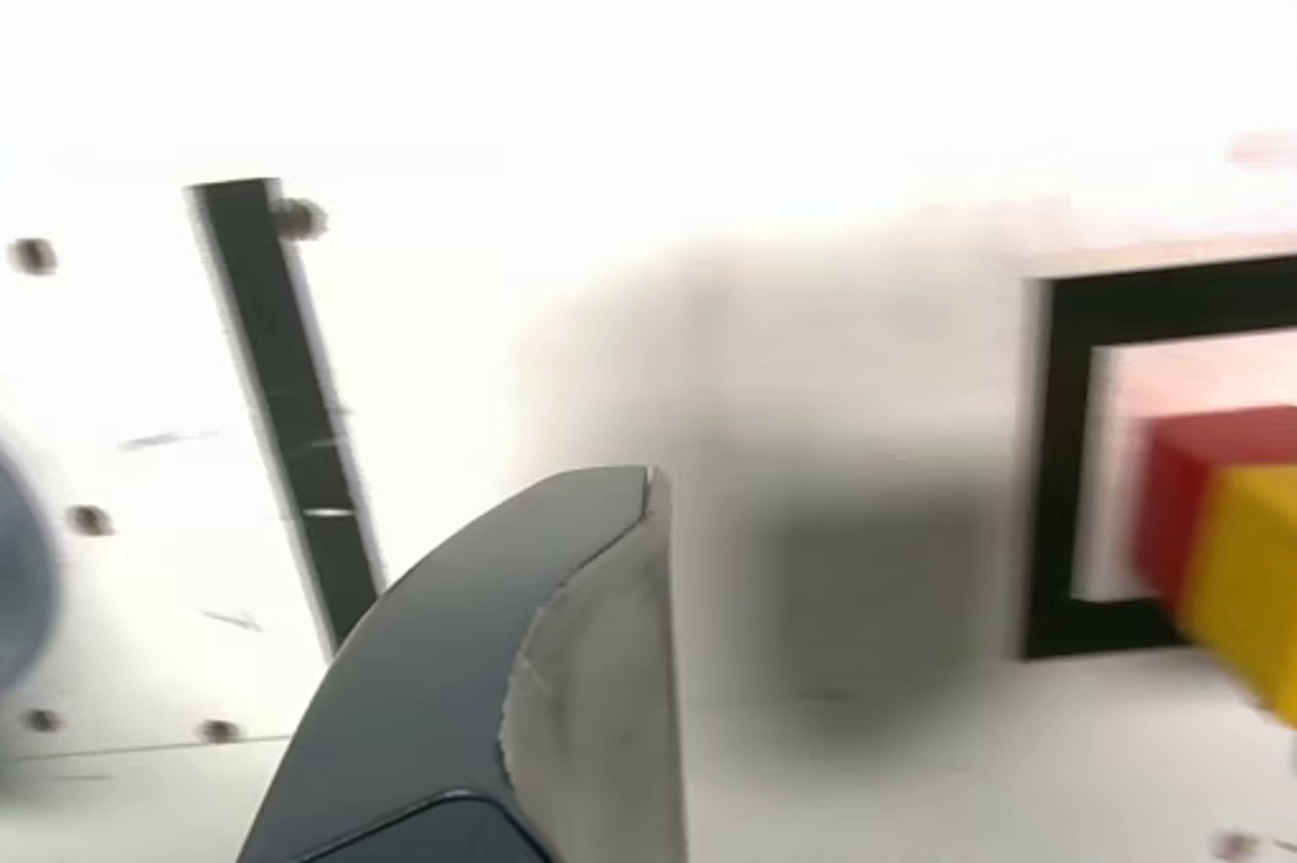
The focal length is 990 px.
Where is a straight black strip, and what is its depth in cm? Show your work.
Pixel: (285, 364)
Edges: (265, 416), (326, 399)
Apparent size = sqrt((326 - 265)^2 + (416 - 399)^2) = 63 px
Physical size ≈ 1.6 cm
Depth = focal length * physical size / apparent size = 990 * 1.6 / 63 = 25.1 cm
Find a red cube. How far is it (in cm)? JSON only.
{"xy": [1199, 442], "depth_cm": 23.0}
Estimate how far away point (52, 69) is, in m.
0.210
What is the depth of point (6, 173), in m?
0.219
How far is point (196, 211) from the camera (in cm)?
22.3
